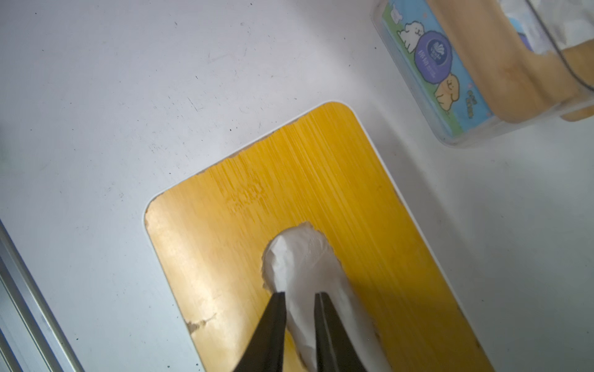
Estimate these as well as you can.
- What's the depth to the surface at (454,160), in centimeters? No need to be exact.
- 21 cm
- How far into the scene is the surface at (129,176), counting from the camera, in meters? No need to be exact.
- 0.21 m
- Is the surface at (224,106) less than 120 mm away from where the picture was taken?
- Nope
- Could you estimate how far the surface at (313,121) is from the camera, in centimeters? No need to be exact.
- 12 cm
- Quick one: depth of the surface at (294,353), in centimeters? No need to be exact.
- 10 cm
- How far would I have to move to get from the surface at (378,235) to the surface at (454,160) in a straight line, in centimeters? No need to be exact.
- 16 cm
